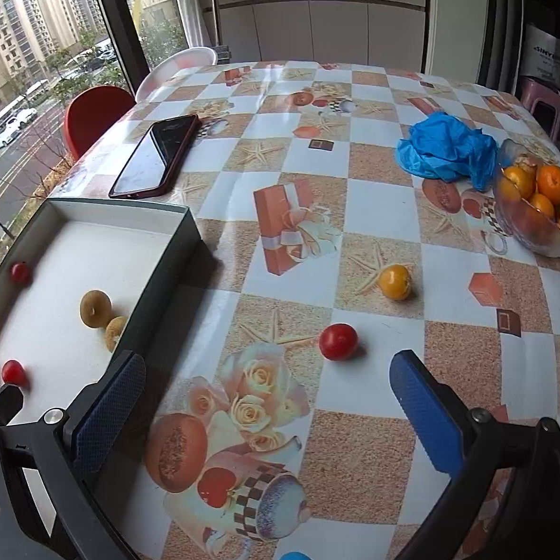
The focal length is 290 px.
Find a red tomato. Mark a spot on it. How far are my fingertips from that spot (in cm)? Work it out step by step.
Where the fingertips would meet: pixel (269, 350), depth ~ 12.9 cm
Red tomato: pixel (338, 341), depth ~ 15.7 cm
Forward = object depth - fingertip depth = 15.7 - 12.9 = 2.8 cm
Right of the fingertips ~ 3.9 cm
Down from the fingertips ~ 0.3 cm
Distance = sqrt(forward**2 + right**2 + down**2) = sqrt(2.8**2 + 3.9**2 + 0.3**2) = 4.8 cm
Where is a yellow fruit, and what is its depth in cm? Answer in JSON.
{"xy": [396, 277], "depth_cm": 17.3}
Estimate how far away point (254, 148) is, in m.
0.303
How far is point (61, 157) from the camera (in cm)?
201.4
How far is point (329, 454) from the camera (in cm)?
13.9
